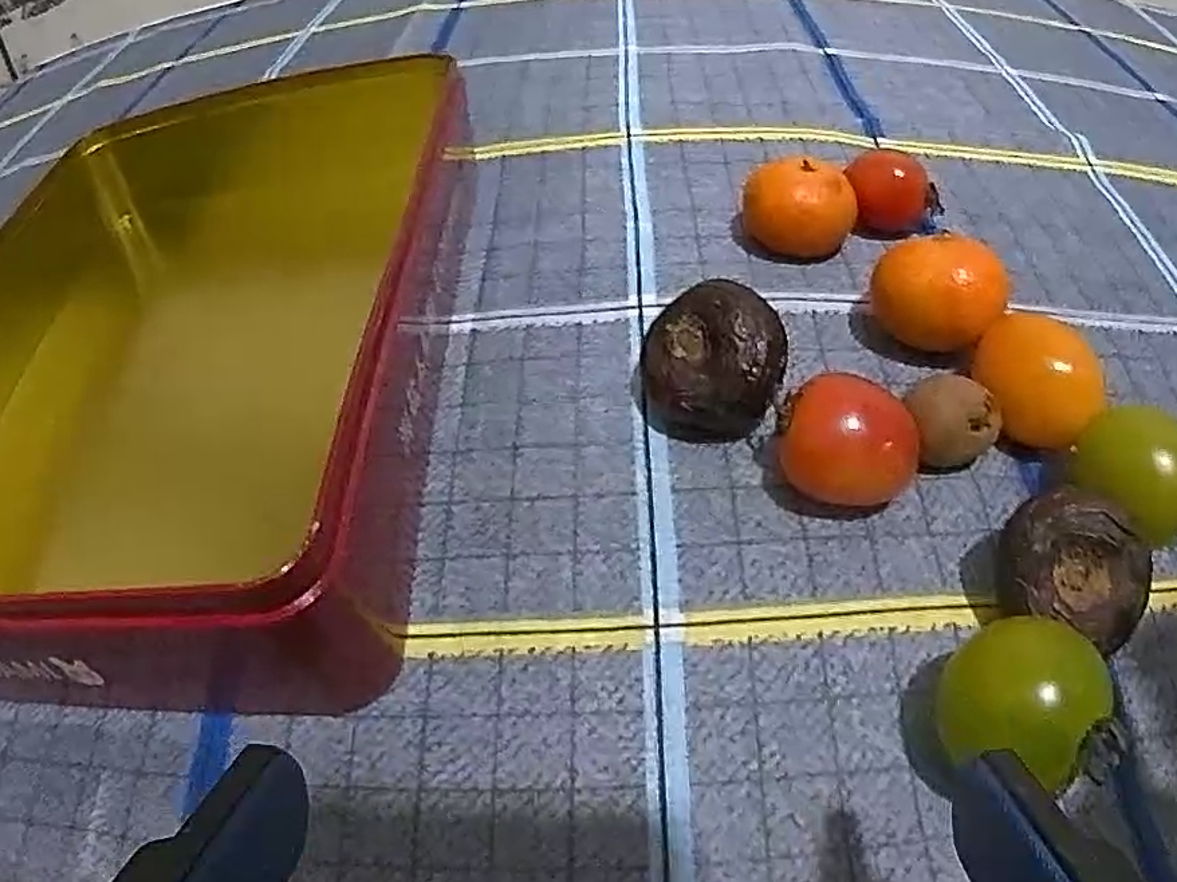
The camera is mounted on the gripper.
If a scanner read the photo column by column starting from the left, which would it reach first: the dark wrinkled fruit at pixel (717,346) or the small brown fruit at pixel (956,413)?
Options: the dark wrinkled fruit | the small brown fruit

the dark wrinkled fruit

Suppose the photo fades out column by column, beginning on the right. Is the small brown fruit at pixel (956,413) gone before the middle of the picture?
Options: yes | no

yes

